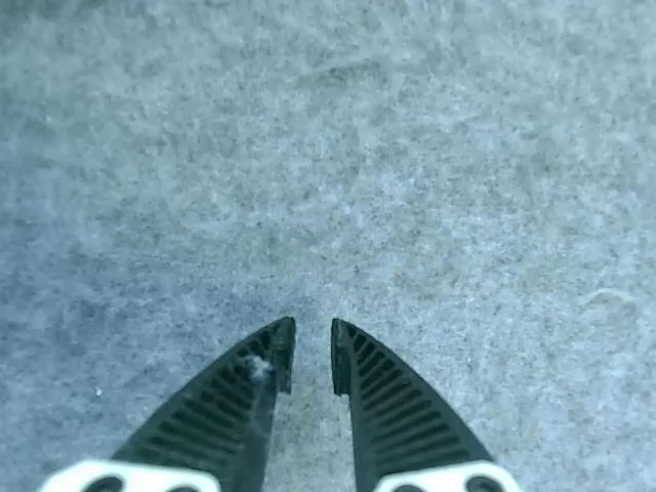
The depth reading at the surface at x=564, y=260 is 17.2 centimeters.
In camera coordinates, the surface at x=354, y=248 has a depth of 16.0 centimeters.
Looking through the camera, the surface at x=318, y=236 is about 15.7 centimeters away.
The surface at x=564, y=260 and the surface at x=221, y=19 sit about 15.2 centimeters from each other.
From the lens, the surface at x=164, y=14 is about 16.1 centimeters away.
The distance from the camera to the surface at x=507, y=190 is 17.6 centimeters.
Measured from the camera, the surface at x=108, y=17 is 15.7 centimeters away.
